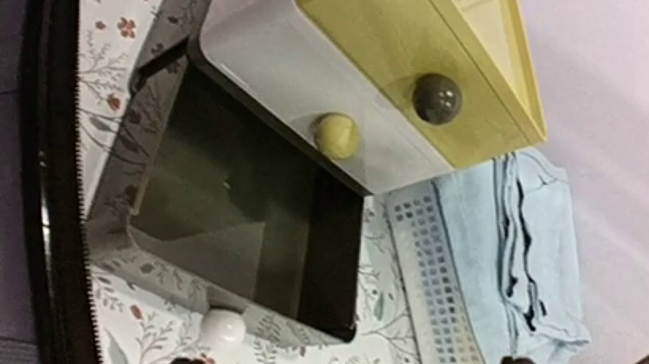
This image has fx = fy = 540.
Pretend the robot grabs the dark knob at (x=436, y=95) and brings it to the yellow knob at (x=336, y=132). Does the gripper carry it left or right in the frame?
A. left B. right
A.
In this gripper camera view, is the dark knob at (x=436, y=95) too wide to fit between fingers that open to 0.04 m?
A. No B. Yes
A.
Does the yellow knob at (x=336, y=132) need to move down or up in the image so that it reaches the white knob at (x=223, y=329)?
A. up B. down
B.
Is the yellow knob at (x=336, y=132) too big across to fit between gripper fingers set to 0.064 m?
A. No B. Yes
A.
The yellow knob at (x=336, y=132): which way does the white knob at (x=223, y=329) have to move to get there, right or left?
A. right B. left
A.
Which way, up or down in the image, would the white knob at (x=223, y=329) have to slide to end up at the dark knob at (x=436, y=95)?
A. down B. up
B.
